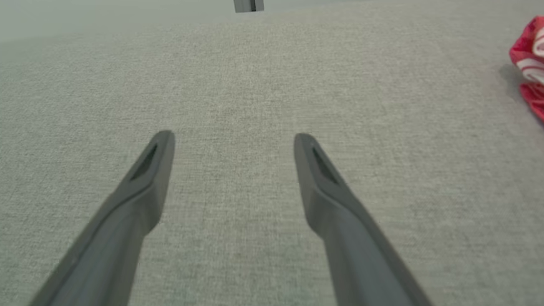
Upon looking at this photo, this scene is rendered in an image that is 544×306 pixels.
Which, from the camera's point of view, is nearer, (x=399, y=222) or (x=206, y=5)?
(x=399, y=222)

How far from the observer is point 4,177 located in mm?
183

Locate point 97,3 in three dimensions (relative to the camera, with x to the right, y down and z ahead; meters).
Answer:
(-0.395, -0.338, 0.618)

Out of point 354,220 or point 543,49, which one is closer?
point 354,220

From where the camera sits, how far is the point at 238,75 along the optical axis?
0.798 ft

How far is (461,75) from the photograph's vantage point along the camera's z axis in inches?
8.86

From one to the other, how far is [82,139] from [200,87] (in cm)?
9.5

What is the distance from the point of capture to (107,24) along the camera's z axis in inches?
25.56

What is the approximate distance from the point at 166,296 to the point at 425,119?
17.4 cm

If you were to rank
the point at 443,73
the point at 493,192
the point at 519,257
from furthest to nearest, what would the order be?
the point at 443,73
the point at 493,192
the point at 519,257

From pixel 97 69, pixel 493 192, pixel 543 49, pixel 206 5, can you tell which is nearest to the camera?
pixel 493 192

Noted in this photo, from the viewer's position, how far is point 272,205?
0.161 metres

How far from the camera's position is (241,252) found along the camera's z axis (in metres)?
0.146

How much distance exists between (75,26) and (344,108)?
0.737m

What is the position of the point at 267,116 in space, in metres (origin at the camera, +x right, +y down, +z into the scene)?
(-0.003, -0.025, 0.205)

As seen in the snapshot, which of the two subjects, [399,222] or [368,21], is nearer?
[399,222]

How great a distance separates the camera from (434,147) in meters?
0.181

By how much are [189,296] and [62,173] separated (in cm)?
11.9

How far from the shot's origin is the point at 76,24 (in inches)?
25.74

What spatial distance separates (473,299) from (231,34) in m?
0.278

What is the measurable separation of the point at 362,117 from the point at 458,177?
0.201ft

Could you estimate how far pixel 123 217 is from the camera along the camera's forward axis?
0.070m

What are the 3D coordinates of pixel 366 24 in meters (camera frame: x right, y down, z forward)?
(0.091, -0.125, 0.296)
